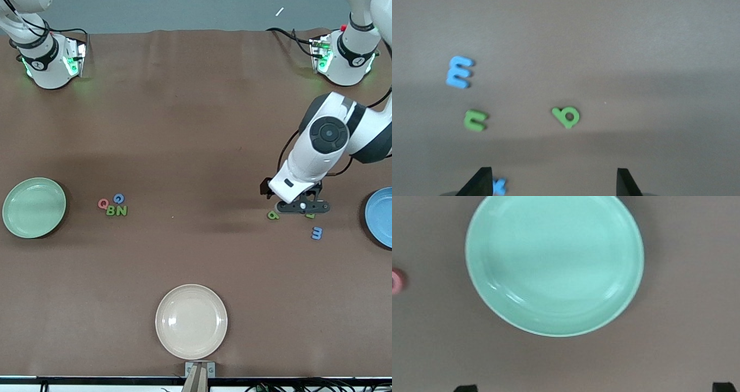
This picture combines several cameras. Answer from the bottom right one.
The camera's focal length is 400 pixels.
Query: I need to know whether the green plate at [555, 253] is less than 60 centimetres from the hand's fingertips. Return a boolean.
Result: True
